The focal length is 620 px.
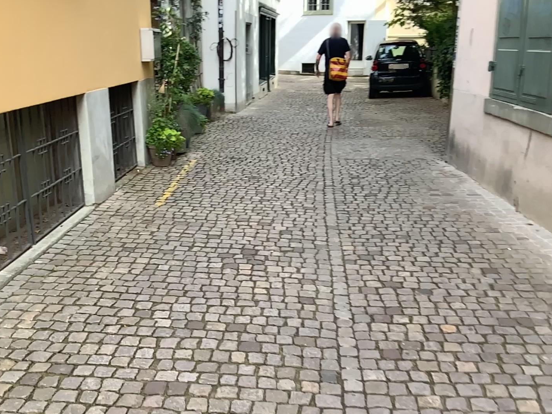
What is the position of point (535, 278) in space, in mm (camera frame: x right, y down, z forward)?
(1620, 449, 3964)

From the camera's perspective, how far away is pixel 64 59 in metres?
4.72

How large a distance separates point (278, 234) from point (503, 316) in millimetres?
1912

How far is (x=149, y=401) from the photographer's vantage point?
2.56m

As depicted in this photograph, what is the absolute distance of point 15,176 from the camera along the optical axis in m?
4.03

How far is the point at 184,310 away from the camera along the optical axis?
3.43 m

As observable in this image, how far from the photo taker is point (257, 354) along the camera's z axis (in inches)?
118

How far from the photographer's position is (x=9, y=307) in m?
3.37

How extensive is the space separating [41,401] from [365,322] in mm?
1696

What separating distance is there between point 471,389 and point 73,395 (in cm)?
170

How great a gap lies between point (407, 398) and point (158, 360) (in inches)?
44.7

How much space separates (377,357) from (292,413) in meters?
0.63

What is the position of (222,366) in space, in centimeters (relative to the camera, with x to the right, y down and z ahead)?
(-25, 74, 287)

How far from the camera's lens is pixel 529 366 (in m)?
2.91

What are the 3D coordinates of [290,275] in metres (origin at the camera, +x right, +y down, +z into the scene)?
(0.09, 0.44, 4.02)

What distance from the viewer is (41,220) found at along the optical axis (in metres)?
4.46

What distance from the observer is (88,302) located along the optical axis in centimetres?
349
